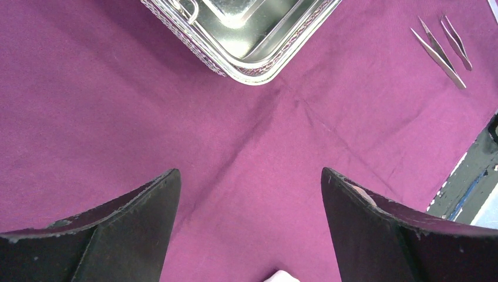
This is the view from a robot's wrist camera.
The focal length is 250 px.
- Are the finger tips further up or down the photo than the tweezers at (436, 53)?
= Down.
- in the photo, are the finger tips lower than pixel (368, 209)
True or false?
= False.
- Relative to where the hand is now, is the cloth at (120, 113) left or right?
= left
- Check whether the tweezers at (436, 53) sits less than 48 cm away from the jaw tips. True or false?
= True.
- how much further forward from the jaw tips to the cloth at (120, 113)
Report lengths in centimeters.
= 7.5
